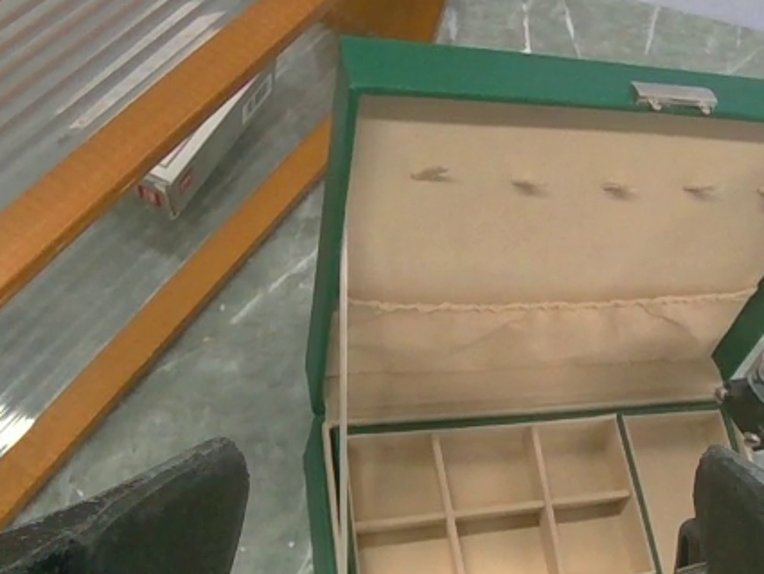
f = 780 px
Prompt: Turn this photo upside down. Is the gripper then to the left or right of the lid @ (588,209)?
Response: right

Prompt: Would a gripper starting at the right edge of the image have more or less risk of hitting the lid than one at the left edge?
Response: more

